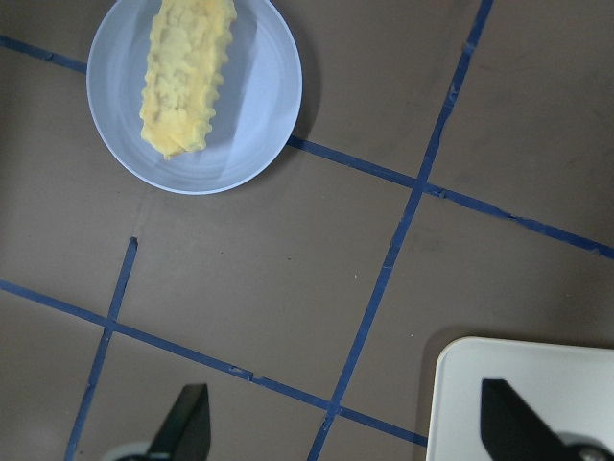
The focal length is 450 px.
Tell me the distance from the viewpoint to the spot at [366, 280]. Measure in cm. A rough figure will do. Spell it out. Forty-four centimetres.
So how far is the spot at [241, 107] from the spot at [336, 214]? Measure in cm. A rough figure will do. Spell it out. Fourteen centimetres.
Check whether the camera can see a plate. Yes.
